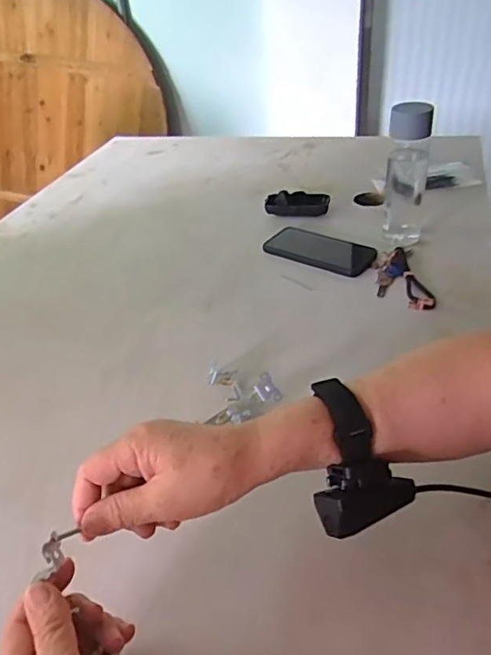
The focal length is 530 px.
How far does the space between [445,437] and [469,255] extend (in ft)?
1.65

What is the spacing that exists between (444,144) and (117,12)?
1547mm

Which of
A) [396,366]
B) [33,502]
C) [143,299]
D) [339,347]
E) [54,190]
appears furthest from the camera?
[54,190]

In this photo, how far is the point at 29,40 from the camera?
2081 mm

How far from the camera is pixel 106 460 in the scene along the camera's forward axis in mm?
369

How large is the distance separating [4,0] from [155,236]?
5.571 ft

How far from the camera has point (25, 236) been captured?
3.247 ft

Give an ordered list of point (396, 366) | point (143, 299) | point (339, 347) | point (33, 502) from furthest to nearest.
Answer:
point (143, 299) > point (339, 347) > point (33, 502) > point (396, 366)

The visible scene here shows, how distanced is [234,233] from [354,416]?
0.60 m

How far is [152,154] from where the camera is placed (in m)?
1.30

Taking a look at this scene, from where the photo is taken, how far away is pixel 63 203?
1.10 meters

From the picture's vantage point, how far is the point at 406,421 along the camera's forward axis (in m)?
0.39

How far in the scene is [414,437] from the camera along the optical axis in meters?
0.39

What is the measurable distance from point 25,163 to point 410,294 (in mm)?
2224

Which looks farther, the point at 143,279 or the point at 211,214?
the point at 211,214

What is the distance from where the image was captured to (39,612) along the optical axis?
327 mm

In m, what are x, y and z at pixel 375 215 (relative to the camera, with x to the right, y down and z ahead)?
(0.233, -0.202, 0.961)

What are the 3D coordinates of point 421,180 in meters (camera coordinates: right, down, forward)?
(0.336, -0.282, 1.024)

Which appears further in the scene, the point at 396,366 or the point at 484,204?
the point at 484,204

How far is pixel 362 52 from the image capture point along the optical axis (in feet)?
6.95

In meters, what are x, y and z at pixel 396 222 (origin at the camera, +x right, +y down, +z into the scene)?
(0.248, -0.174, 0.884)

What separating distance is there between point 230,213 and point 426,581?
28.97 inches
